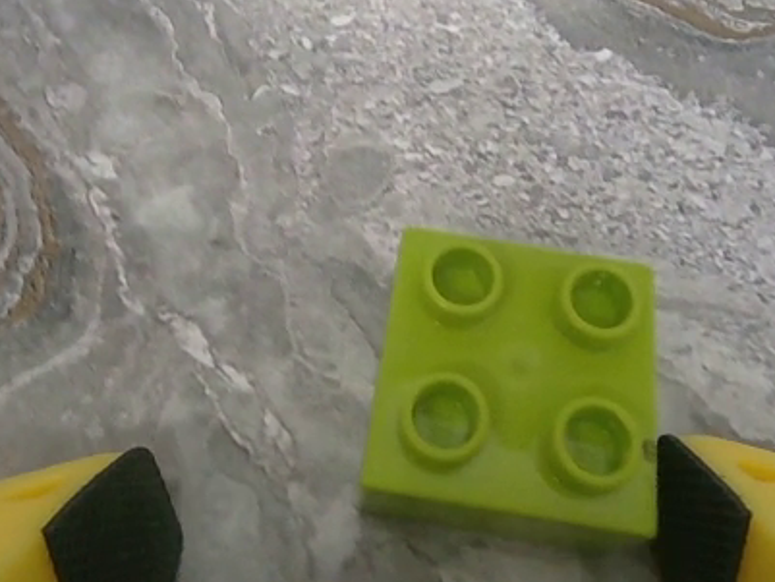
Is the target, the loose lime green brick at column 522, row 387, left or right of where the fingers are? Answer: right
